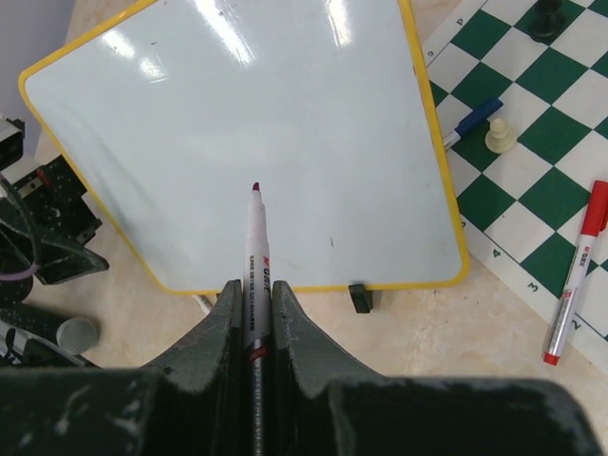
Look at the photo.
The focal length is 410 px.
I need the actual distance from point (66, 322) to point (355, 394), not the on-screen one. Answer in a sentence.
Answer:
I'd say 24.7 inches.
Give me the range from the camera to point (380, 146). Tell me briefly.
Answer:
About 11.2 inches.
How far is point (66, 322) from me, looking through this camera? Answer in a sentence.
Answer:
That's 21.5 inches.
